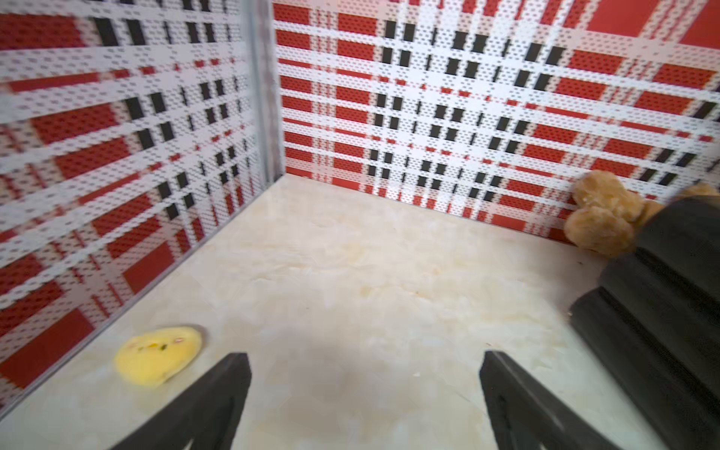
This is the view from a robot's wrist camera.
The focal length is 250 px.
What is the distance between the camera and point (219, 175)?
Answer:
42.6 centimeters
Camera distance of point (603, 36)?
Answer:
35.7 centimeters
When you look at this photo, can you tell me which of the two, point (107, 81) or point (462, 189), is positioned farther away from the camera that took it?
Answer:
Point (462, 189)
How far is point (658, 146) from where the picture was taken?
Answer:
41.0 centimeters
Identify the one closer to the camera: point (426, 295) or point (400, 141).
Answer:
Point (426, 295)
